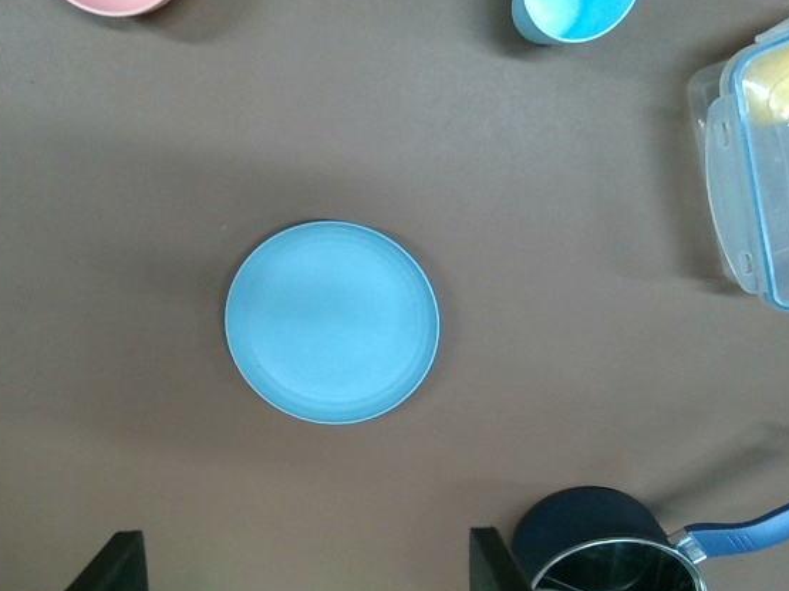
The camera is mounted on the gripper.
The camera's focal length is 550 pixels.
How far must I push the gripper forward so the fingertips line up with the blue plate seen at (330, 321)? 15 in.
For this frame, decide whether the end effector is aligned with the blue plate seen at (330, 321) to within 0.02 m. No.
